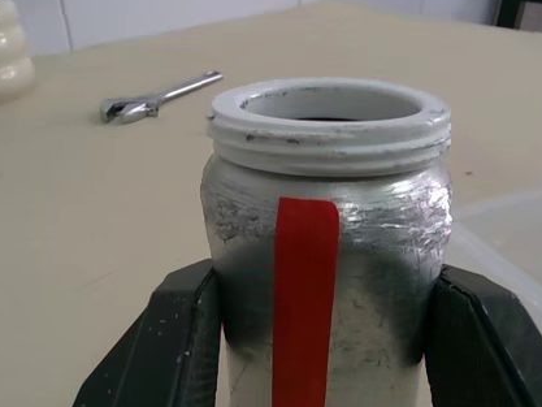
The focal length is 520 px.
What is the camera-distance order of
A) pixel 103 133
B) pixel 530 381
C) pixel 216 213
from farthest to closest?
pixel 103 133
pixel 216 213
pixel 530 381

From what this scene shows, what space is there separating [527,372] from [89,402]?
0.054m

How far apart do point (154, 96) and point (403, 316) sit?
0.396m

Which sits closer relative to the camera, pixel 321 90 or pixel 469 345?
pixel 469 345

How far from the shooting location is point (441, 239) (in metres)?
0.082

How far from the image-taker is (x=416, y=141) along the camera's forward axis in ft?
0.250

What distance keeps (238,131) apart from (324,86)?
34 millimetres

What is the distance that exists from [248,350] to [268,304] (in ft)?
0.039

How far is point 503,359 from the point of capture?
63mm

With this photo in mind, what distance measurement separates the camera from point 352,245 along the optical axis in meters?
0.074

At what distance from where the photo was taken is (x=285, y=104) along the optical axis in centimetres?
10.4

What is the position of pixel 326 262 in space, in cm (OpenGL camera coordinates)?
(0.8, -0.8, -7.3)

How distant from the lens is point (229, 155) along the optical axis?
0.081 m

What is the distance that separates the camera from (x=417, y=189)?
0.256 ft

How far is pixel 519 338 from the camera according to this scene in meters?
0.066

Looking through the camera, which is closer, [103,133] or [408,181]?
[408,181]

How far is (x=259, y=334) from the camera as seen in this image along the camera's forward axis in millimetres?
85

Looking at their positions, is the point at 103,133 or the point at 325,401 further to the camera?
the point at 103,133

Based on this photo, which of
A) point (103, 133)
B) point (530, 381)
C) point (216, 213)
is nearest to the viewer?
point (530, 381)

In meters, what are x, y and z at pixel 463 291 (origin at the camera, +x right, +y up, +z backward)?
(0.030, -0.014, -0.079)

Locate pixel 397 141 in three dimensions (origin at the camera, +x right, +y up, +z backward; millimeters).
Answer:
(18, 9, -75)

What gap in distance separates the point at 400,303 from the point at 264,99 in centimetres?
4.7
